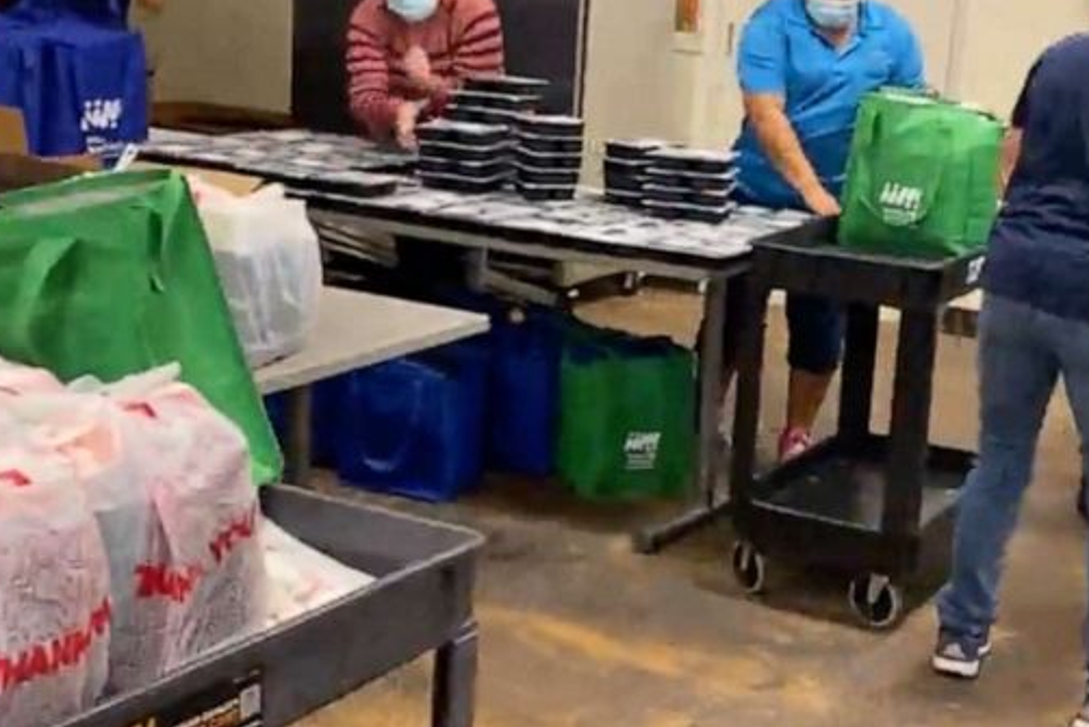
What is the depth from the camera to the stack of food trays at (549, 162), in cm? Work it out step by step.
Opposite edges: (549, 114), (549, 201)
True size across the line of sight ≈ 18.2 cm
Apparent size = 201 - 114 = 87 px
Focal length ≈ 1830 px
Distance = focal length · true size / apparent size = 1830 · 18.2 / 87 = 382.8 cm
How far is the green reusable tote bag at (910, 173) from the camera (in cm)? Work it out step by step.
Opposite edges: (921, 93), (921, 258)
True size across the line of sight ≈ 29.2 cm
Apparent size = 258 - 93 = 165 px
Distance = focal length · true size / apparent size = 1830 · 29.2 / 165 = 323.9 cm
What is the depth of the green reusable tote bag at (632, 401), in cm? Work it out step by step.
Opposite edges: (624, 332), (624, 502)
True size across the line of sight ≈ 36.0 cm
Apparent size = 502 - 332 = 170 px
Distance = focal length · true size / apparent size = 1830 · 36.0 / 170 = 387.5 cm
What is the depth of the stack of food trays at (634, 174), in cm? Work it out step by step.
Opposite edges: (633, 139), (633, 207)
True size across the line of sight ≈ 14.2 cm
Apparent size = 207 - 139 = 68 px
Distance = focal length · true size / apparent size = 1830 · 14.2 / 68 = 382.1 cm
